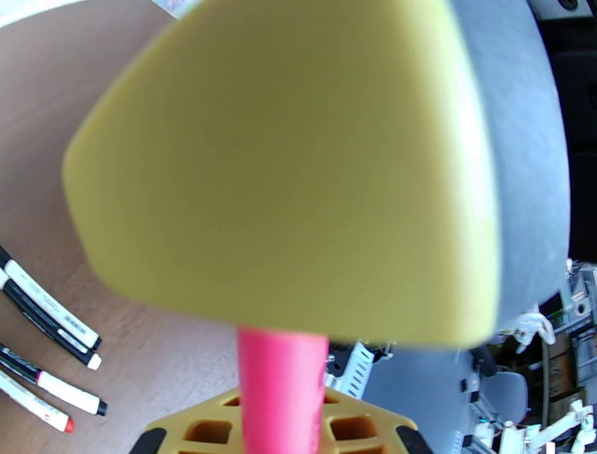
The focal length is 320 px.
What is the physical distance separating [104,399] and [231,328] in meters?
0.154

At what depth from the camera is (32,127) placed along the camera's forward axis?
9.96 inches

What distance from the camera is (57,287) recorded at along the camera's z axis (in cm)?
22.2

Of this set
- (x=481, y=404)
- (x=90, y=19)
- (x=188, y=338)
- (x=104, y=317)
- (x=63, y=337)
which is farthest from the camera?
(x=481, y=404)

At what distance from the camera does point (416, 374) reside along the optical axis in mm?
463

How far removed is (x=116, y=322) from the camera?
0.246 m

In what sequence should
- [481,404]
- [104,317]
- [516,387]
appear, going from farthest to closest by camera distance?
[516,387] > [481,404] > [104,317]

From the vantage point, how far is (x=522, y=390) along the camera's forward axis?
856 mm

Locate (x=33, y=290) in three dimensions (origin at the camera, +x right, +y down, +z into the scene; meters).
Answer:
(-0.213, 0.046, 0.195)

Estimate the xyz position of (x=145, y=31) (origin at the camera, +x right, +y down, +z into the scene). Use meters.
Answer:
(-0.255, -0.377, 0.438)

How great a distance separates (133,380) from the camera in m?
0.232

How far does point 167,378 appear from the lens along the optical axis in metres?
0.252

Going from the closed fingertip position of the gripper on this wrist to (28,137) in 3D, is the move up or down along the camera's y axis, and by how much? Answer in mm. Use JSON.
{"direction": "up", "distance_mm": 161}

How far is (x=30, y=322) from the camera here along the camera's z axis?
19.2 cm

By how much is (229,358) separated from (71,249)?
191 mm

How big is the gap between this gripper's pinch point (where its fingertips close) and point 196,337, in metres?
0.223

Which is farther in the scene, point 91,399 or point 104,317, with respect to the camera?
point 104,317

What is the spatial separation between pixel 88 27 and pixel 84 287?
0.451 meters

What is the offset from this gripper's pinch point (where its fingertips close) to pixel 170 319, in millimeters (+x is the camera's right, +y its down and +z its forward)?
(-111, 31, 190)

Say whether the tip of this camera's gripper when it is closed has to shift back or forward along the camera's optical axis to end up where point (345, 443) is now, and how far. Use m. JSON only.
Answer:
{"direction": "back", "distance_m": 0.034}

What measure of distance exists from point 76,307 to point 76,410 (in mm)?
94

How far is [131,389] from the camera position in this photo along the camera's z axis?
0.744 ft

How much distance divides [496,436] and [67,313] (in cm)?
97.8

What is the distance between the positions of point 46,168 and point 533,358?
3504 millimetres

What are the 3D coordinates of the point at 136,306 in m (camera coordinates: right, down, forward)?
(-0.137, 0.065, 0.265)

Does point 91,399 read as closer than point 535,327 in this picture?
Yes

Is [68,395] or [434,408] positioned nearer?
[68,395]
